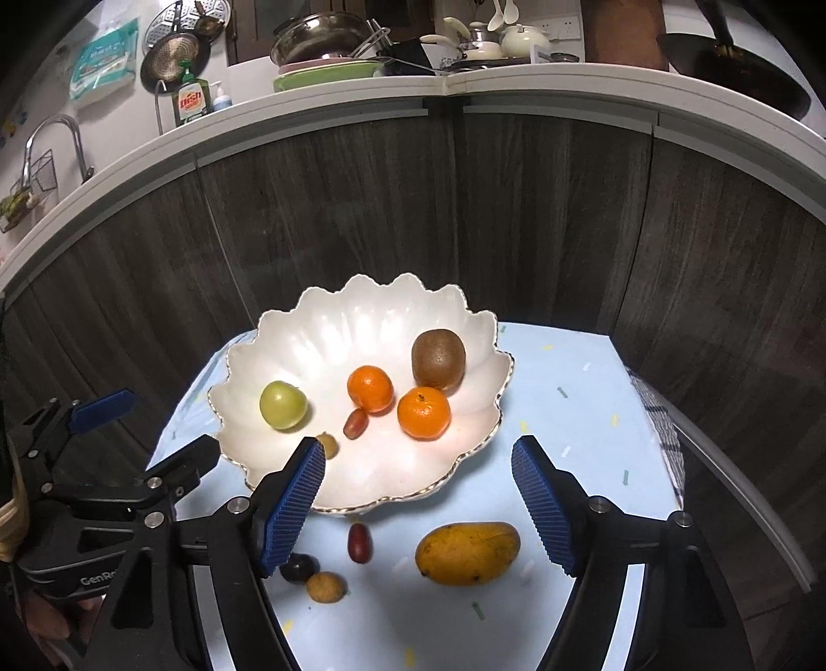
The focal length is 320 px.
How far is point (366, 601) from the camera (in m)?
0.182
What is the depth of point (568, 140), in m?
0.306
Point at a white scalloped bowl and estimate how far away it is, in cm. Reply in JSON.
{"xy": [311, 348], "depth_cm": 36.8}
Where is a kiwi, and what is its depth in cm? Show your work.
Position in the image: (437, 355)
Edge pixels: (411, 360), (465, 360)
Span in pixels = 465 - 411 = 54 px
Actual span ≈ 5.1 cm
Depth = focal length × actual span / span in pixels = 320 × 5.1 / 54 = 30.2 cm
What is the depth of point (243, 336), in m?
0.434
